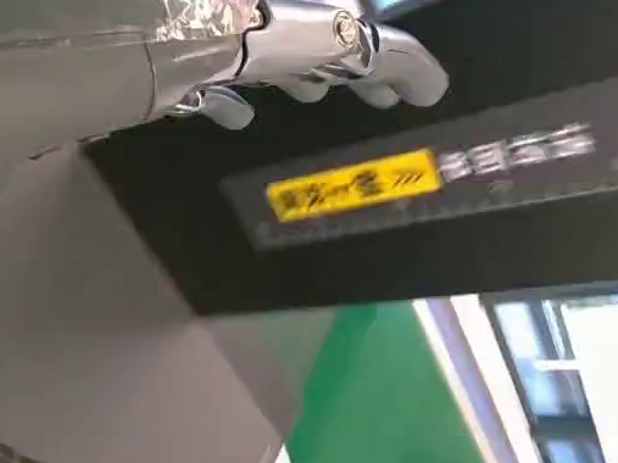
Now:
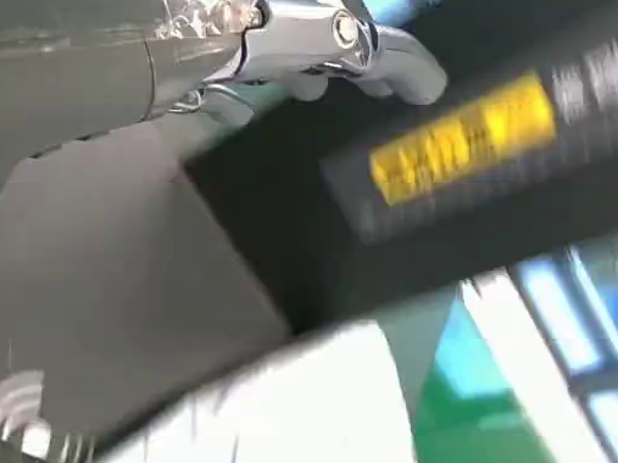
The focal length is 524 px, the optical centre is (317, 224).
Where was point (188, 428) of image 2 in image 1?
out of view
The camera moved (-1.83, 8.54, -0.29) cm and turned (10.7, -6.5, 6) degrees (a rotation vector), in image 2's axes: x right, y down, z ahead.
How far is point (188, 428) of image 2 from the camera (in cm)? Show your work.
In image 1: out of view, so can't triangulate
Depth by eye ≈ 21.6 cm
